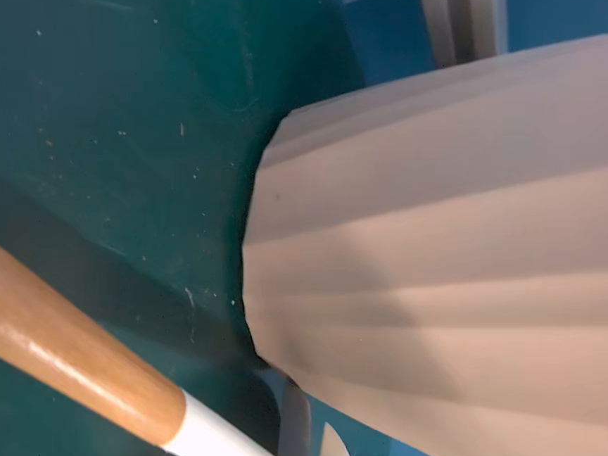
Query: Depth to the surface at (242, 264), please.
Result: 24.1 centimeters
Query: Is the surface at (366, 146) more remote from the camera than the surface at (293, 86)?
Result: no
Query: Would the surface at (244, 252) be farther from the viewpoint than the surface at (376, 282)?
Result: yes
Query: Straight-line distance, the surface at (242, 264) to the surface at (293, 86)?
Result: 10.2 centimeters
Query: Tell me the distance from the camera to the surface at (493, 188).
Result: 17.3 centimeters
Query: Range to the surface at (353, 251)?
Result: 19.1 centimeters
